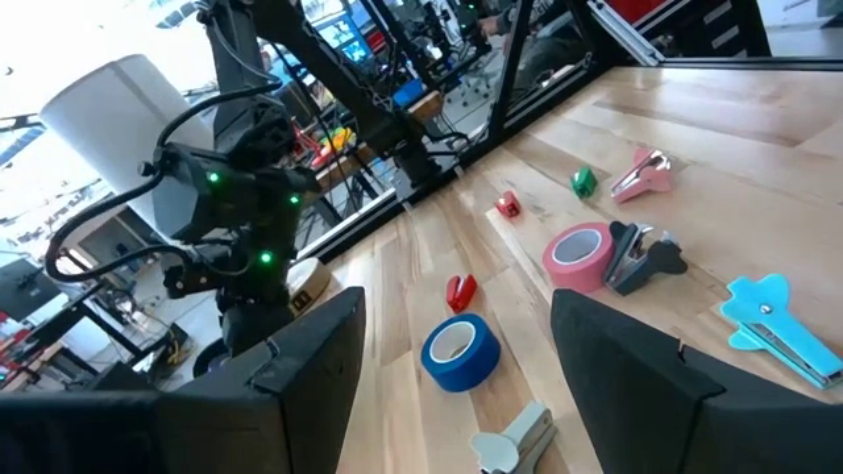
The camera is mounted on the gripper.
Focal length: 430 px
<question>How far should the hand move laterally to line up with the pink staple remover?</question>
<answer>189 millimeters right.</answer>
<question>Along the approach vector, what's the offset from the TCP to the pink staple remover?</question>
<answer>280 millimeters.</answer>
